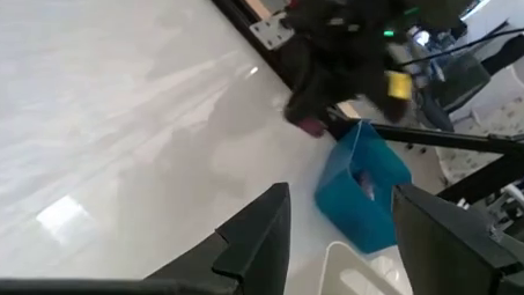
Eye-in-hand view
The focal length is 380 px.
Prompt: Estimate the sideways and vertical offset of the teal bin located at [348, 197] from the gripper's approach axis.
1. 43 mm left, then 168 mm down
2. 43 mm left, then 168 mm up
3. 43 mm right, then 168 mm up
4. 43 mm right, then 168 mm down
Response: 4. 43 mm right, then 168 mm down

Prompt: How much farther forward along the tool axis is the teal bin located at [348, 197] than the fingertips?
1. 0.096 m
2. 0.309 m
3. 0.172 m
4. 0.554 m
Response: 2. 0.309 m

